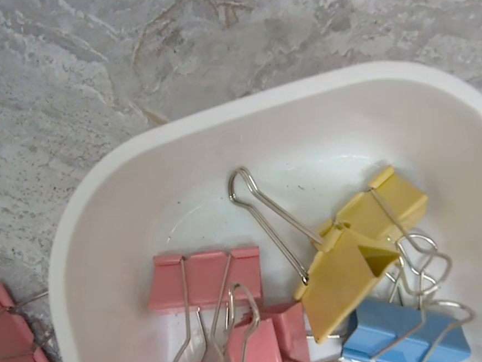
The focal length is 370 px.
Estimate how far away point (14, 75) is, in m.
0.185
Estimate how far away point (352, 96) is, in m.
0.132
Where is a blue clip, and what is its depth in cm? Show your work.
Position in the image: (380, 321)
Edges: (349, 326), (469, 354)
Span in pixels = sqrt((469 - 349)^2 + (354 - 326)^2) = 123 px
Real span: about 5.6 cm
Depth = focal length * real span / span in pixels = 370 * 5.6 / 123 = 16.8 cm
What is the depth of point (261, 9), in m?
0.182
